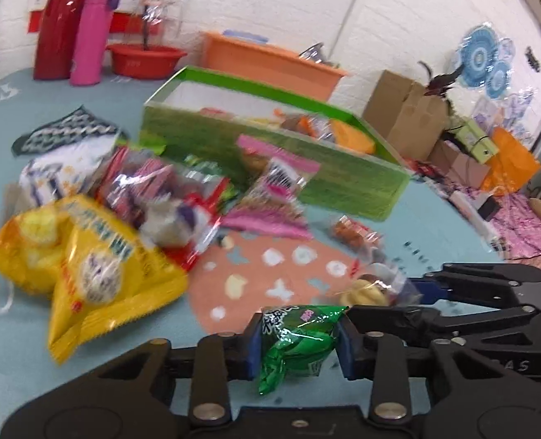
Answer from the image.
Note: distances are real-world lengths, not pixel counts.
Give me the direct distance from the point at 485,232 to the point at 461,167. It comes to 0.372 meters.
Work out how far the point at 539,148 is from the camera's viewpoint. Roughly 1.544 meters from the viewpoint.
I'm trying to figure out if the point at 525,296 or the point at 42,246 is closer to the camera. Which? The point at 42,246 is closer.
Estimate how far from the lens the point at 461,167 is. Approximately 0.942 meters.
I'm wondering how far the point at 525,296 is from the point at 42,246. 0.272 meters
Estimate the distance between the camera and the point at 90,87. I'd estimate 0.454 meters.
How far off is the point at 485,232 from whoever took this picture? 0.668 meters.
